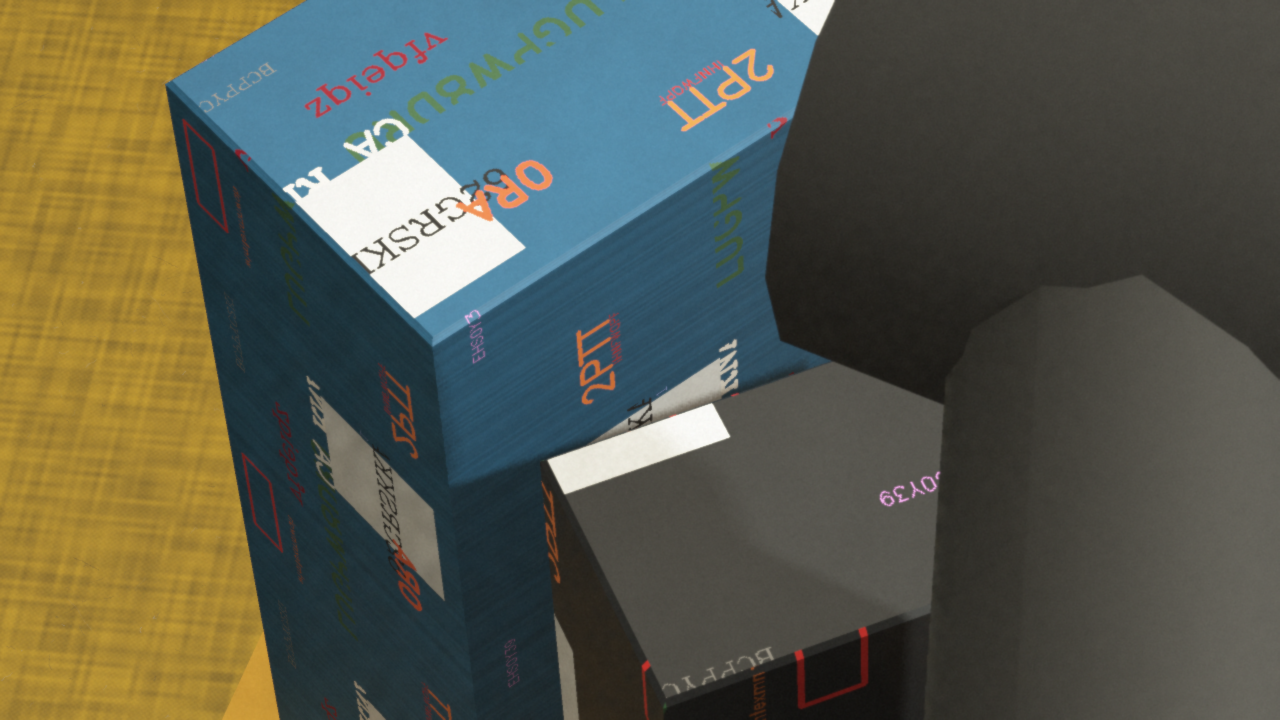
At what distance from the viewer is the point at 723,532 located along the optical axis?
1.889 feet

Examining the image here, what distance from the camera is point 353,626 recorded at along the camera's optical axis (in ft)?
2.29

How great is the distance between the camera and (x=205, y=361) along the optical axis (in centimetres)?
180.9

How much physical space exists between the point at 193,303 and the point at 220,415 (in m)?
0.06

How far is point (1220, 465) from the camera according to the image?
1.354ft

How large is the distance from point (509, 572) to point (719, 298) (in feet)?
0.16

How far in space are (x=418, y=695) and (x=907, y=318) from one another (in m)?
0.27

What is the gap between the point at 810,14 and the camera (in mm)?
638

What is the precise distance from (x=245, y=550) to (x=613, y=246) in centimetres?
114.5

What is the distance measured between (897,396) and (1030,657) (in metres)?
0.18

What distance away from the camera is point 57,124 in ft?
6.20

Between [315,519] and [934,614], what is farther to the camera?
[315,519]

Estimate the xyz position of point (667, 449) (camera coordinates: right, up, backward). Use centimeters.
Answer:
(0.4, -1.1, -58.4)

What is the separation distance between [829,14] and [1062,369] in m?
0.04

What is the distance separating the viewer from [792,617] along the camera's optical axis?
567 millimetres

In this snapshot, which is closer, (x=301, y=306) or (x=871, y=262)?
(x=871, y=262)

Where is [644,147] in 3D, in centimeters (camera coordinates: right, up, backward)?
(0.1, 2.9, -62.4)

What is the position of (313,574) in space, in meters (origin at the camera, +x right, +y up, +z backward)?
(-0.050, -0.033, -0.700)

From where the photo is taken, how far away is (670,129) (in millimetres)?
625

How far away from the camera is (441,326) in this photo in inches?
23.83

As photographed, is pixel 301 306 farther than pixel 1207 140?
Yes

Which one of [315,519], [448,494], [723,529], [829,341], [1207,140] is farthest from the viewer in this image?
[315,519]

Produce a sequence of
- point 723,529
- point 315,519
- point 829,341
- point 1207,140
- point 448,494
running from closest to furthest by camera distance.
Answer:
point 1207,140, point 829,341, point 723,529, point 448,494, point 315,519
